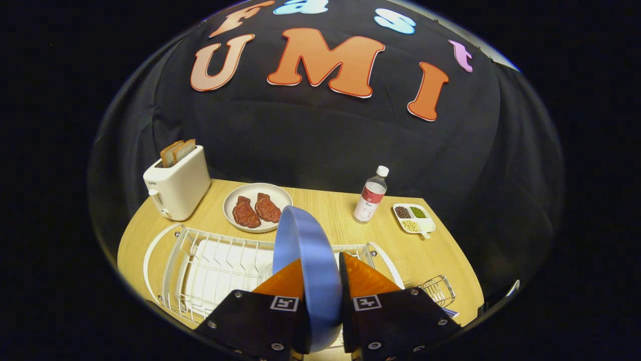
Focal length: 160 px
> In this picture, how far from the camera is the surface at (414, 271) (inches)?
12.7in.
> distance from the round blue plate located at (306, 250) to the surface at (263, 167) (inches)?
22.3in.
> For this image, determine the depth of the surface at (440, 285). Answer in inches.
10.5in.
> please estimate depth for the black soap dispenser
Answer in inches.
Can't see any black soap dispenser.
